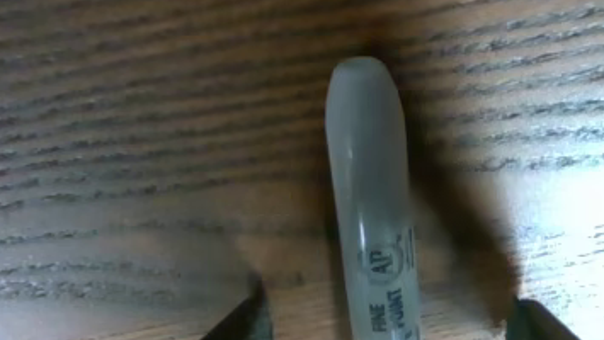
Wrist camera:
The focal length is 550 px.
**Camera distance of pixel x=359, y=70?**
7.5 cm

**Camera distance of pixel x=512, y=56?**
7.5 cm

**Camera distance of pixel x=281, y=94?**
8.1 cm

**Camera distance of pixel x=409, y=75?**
7.8 cm

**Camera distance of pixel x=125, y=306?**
10.3 cm

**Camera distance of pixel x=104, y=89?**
8.4 cm

